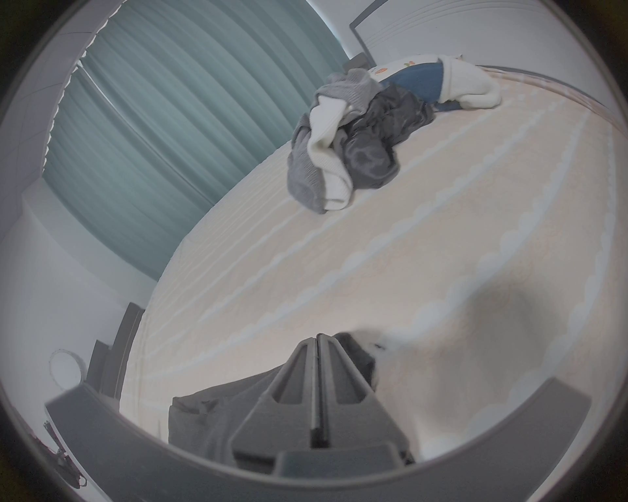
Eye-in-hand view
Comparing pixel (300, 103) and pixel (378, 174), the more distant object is pixel (300, 103).
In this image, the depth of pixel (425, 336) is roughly 9 cm.
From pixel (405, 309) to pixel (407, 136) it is 28 cm.
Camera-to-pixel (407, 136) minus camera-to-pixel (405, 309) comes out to 13 cm.
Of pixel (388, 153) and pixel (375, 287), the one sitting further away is pixel (388, 153).
